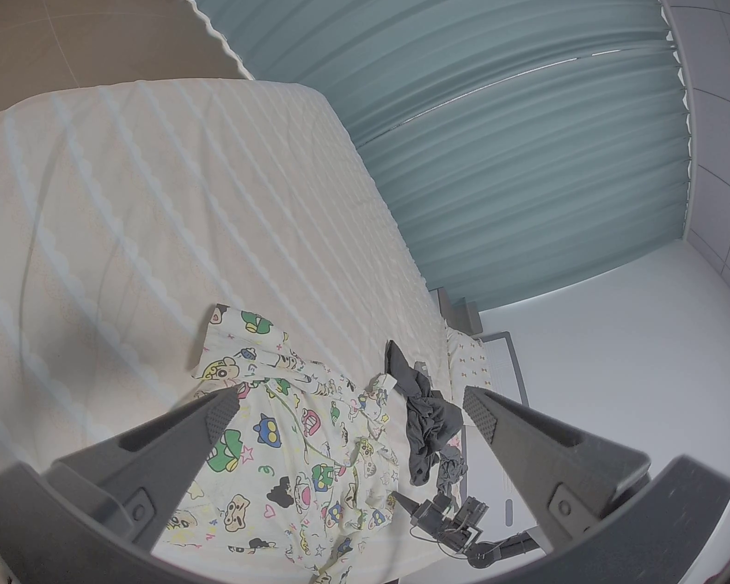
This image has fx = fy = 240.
Prompt: distance camera the spot at (236, 245)
[millimetres] Just the number.
Response: 340

Prompt: In terms of distance to the camera, which is greater: the spot at (358, 139) or the spot at (306, 184)?
Response: spot at (358, 139)

Prompt: How far does the spot at (436, 380) lie from the point of view of this shot, in millimetres? Just the number.
Response: 1122

Prompt: Tell me the distance from the viewpoint to the spot at (344, 52). [millimetres] Just the number.
Response: 908

Prompt: The spot at (408, 286) nearer to the lens than the spot at (543, 238)? Yes or no?
Response: Yes

Prompt: how far is the spot at (344, 52) from the spot at (436, 380) in real life
[millimetres] Just the number.
Response: 1765

